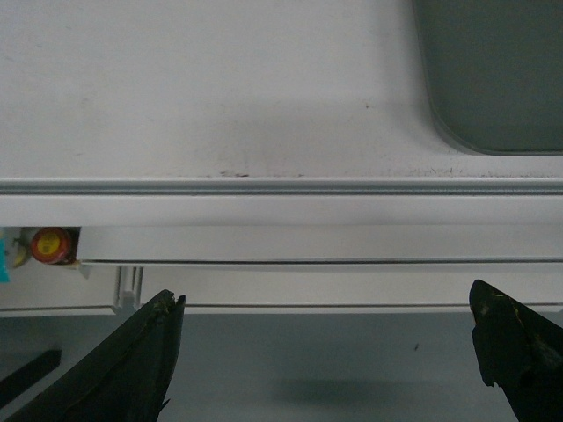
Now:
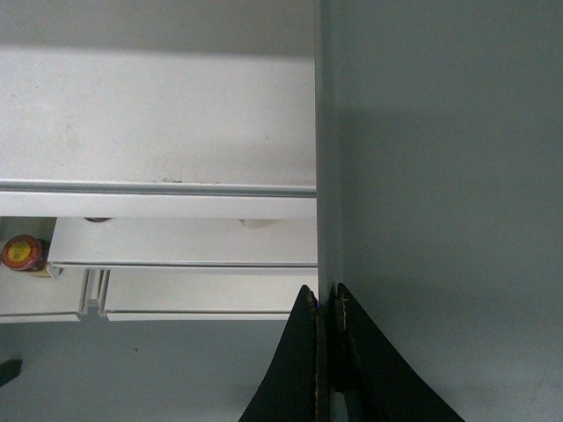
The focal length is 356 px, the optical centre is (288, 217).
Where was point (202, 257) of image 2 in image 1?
[249, 252]
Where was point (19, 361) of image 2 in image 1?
[58, 352]
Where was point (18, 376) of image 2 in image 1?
[58, 366]
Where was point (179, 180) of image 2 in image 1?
[245, 174]
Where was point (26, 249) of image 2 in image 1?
[55, 241]
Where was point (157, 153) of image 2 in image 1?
[211, 134]
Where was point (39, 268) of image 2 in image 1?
[70, 261]
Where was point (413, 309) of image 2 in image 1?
out of view
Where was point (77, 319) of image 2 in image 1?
[113, 313]
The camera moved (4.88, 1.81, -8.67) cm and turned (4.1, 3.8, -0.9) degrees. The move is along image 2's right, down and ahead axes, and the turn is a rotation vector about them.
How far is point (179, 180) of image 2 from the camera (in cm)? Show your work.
In image 1: (245, 174)
Lens distortion: small
Without the rotation = (245, 174) rotated by (-4.1, -3.8, 0.9) degrees = (222, 199)
Shift in x = 222 − 179 = 43 px
Pixels from centre = 222 − 288 = -66 px
Depth = (focal length × move right − pixels from centre × move ahead) / shift = (356 × 4.88 − (-66) × (-8.67)) / 43 = (1737.28 − 572.22) / 43 = 1165.06 / 43 = 27.1 cm
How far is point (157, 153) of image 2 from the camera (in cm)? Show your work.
In image 1: (211, 134)
Lens distortion: small
Without the rotation = (211, 134) rotated by (-4.1, -3.8, 0.9) degrees = (188, 158)
Shift in x = 188 − 157 = 31 px
Pixels from centre = 188 − 288 = -100 px
Depth = (focal length × move right − pixels from centre × move ahead) / shift = (356 × 4.88 − (-100) × (-8.67)) / 31 = (1737.28 − 867) / 31 = 870.28 / 31 = 28.1 cm
